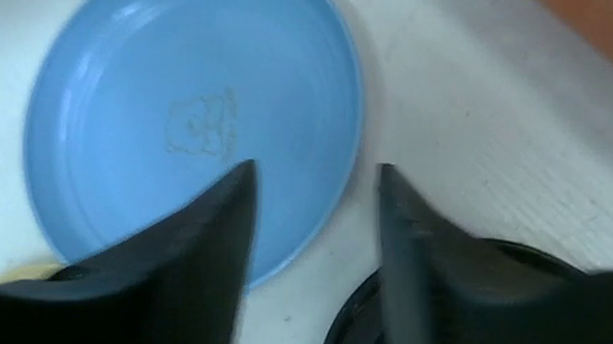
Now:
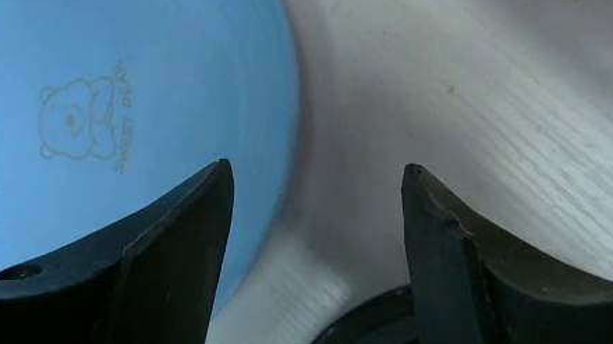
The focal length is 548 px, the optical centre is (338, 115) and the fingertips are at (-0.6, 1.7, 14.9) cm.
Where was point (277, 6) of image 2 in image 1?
[350, 51]
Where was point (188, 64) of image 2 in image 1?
[280, 90]
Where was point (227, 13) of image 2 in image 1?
[312, 56]
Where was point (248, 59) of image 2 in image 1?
[325, 87]
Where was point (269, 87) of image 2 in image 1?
[340, 106]
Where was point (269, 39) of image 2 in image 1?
[342, 74]
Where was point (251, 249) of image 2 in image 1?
[319, 222]
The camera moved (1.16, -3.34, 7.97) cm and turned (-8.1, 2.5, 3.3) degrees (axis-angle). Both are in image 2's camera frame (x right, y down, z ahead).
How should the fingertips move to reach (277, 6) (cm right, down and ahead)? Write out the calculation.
In image 1: (350, 51)
Lens distortion: small
Corrected for the turn = (350, 51) rotated by (8.1, -2.5, -3.3) degrees = (320, -29)
Shift in x = 320 - 277 = 43 px
Pixels from centre = 320 - 338 = -18 px
Depth = (focal length × move right - pixels from centre × move ahead) / shift = (548 × 1.16 - (-18) × 7.97) / 43 = (635.68 - (-143.46)) / 43 = 779.14 / 43 = 18.1 cm
Right of the camera = (x - centre x) × depth / focal length = (277 - 338) × 18.1 / 548 = -2.0 cm
Down from the camera = (y - centre y) × depth / focal length = (6 - 115) × 18.1 / 548 = -3.6 cm
From the fingertips = (right, down, depth) - fingertips = (-2.0, -3.6, 18.1) - (-0.6, 1.7, 14.9) = (-1.4, -5.3, 3.2) cm
Would the fingertips close on that exact spot? no
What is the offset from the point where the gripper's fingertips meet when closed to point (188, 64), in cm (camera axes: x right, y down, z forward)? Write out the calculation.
In image 1: (280, 90)
Lens distortion: small
Corrected for the turn = (280, 90) rotated by (8.1, -2.5, -3.3) degrees = (251, 15)
Shift in x = 251 - 188 = 63 px
Pixels from centre = 251 - 338 = -87 px
Depth = (focal length × move right - pixels from centre × move ahead) / shift = (548 × 1.16 - (-87) × 7.97) / 63 = (635.68 - (-693.39)) / 63 = 1329.07 / 63 = 21.1 cm
Right of the camera = (x - centre x) × depth / focal length = (188 - 338) × 21.1 / 548 = -5.8 cm
Down from the camera = (y - centre y) × depth / focal length = (64 - 115) × 21.1 / 548 = -2.0 cm
From the fingertips = (right, down, depth) - fingertips = (-5.8, -2.0, 21.1) - (-0.6, 1.7, 14.9) = (-5.2, -3.7, 6.2) cm
Would the fingertips close on that exact spot? no
